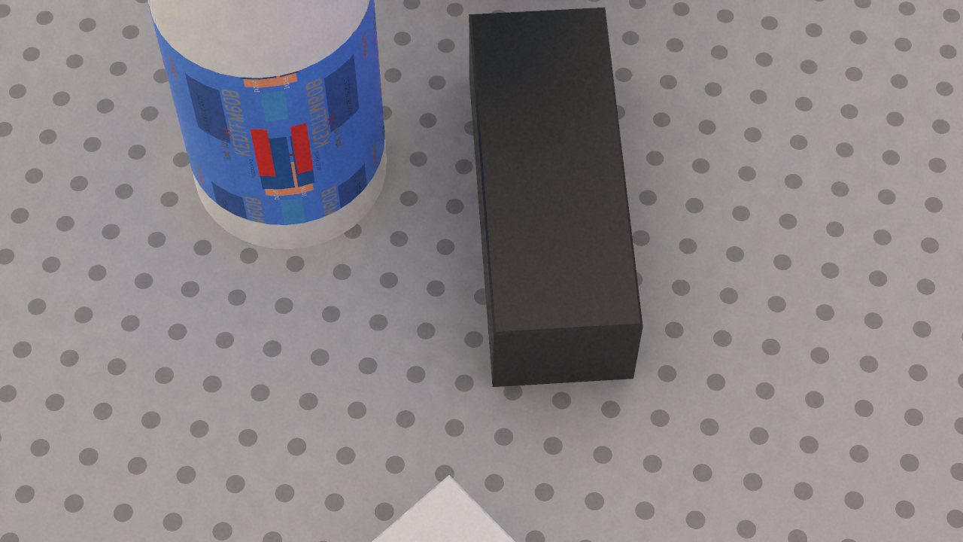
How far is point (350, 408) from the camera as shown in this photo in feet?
1.76

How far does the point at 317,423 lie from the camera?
1.751 ft

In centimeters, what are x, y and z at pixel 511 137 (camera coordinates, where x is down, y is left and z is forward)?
(-3.8, -0.9, 53.7)

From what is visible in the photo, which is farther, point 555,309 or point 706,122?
point 706,122

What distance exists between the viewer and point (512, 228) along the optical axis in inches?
20.59

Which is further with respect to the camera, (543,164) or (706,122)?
(706,122)

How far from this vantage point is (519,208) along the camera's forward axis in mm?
526

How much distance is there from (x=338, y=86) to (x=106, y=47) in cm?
12.8

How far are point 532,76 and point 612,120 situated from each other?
1.08 inches

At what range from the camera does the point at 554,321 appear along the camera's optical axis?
1.671ft

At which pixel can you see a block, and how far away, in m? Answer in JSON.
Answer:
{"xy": [552, 199], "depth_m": 0.527}

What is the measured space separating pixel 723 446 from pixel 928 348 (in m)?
0.07

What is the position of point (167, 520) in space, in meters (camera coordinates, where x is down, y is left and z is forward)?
(0.069, 0.087, 0.520)

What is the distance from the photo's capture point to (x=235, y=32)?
464mm

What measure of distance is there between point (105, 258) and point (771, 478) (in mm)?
206

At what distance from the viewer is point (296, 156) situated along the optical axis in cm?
51.4

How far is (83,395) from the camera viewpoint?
1.764 feet

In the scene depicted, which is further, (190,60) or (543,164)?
(543,164)
